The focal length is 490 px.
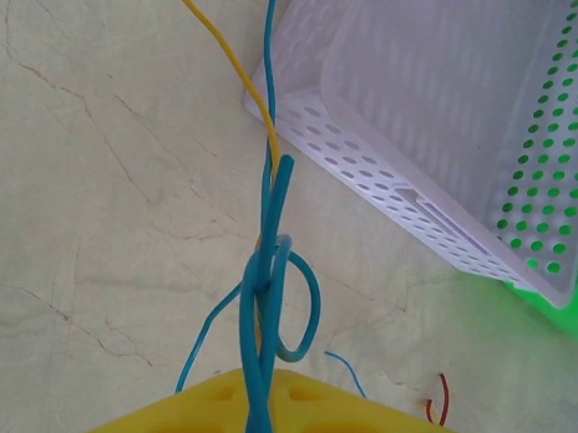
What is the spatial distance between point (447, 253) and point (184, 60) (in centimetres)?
23.2

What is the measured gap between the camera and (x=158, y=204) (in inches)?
9.70

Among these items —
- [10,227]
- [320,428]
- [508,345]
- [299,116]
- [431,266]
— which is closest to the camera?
[320,428]

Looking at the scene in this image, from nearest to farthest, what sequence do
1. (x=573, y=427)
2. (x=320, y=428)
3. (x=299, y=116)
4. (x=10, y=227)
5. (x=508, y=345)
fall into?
1. (x=320, y=428)
2. (x=10, y=227)
3. (x=299, y=116)
4. (x=508, y=345)
5. (x=573, y=427)

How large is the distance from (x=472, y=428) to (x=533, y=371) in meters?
0.10

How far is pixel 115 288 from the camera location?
0.23 meters

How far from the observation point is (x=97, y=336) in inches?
9.10

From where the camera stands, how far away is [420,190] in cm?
23.9

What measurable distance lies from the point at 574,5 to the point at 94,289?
0.46 meters

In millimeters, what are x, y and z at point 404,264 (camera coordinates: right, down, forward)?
(83, 35, 361)

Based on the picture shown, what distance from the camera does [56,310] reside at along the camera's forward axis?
219 mm

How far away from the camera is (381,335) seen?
1.153ft

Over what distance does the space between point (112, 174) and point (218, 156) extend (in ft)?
0.19

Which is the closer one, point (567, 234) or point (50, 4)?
point (50, 4)

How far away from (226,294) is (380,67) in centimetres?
18.3

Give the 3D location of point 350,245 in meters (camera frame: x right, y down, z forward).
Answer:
(0.040, 0.019, 0.328)

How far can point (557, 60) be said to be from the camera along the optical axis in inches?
16.85

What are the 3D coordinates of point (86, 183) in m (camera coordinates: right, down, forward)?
(-0.095, -0.016, 0.224)

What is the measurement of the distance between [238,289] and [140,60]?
0.437 ft

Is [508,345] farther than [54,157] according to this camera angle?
Yes

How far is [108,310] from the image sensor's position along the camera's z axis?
0.23 m

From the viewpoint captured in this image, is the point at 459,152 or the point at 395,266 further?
the point at 459,152

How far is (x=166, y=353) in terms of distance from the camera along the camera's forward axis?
25.3 centimetres
